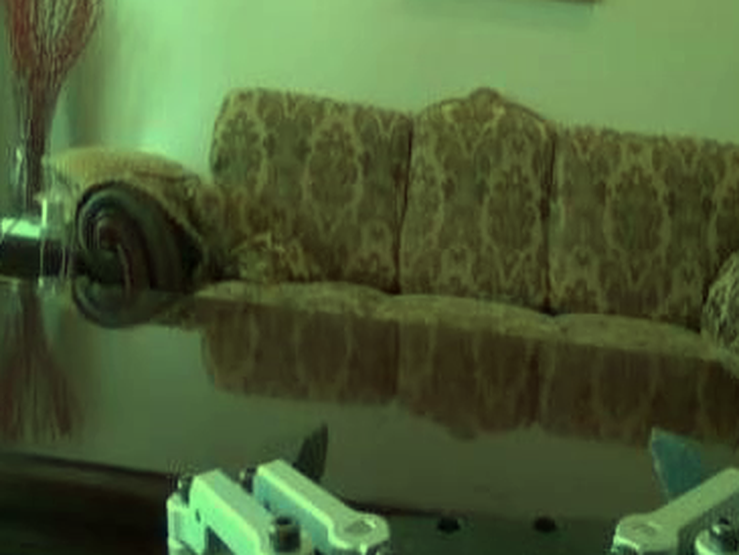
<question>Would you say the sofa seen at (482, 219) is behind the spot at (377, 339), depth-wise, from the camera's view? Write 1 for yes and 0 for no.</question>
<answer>1</answer>
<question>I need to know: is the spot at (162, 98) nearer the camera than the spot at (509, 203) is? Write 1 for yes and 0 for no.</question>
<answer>0</answer>
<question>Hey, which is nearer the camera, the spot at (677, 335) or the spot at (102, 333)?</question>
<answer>the spot at (102, 333)</answer>
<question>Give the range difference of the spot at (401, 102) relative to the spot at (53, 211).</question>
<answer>0.60m</answer>
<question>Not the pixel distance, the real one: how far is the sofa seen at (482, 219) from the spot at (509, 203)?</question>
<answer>0.11m</answer>
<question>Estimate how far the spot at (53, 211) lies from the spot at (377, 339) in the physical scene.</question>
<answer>1.32m</answer>
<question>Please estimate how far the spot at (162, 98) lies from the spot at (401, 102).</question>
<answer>1.03m</answer>
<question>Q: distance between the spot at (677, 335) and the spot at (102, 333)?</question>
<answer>1.57m</answer>
